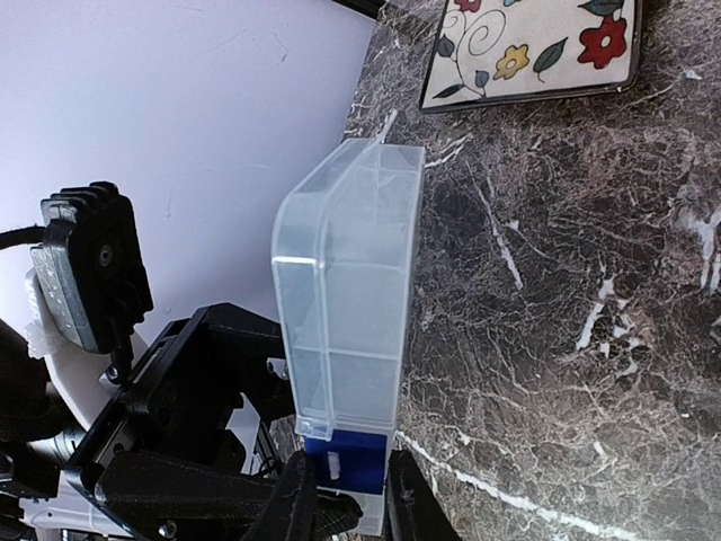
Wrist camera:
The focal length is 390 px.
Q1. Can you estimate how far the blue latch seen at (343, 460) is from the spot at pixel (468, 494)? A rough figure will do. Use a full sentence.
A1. The spot at pixel (468, 494) and the blue latch seen at (343, 460) sit about 17 cm from each other.

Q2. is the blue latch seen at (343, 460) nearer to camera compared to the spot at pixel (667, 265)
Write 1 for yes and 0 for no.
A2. 1

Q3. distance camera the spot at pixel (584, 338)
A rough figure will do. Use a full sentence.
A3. From where the picture was taken, the spot at pixel (584, 338) is about 17 cm away.

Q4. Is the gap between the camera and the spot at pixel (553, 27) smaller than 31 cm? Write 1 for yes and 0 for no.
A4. 1

